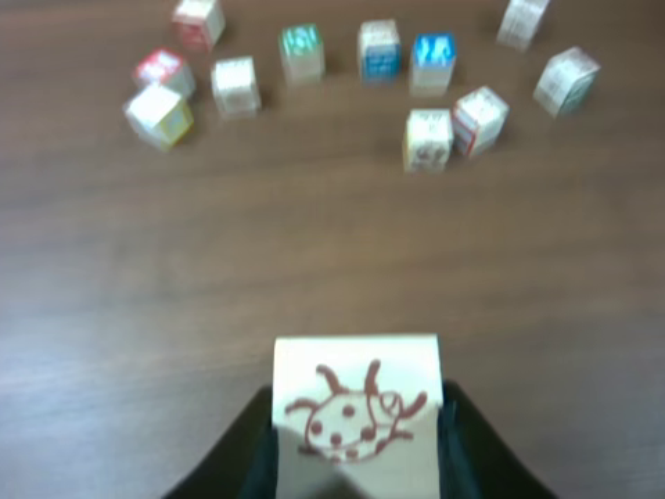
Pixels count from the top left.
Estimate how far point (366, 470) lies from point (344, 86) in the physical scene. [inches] 14.3
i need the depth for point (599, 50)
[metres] 0.407
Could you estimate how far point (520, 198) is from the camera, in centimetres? 33.3
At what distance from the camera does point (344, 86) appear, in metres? 0.395
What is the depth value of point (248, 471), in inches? 2.7
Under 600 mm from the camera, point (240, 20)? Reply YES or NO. YES
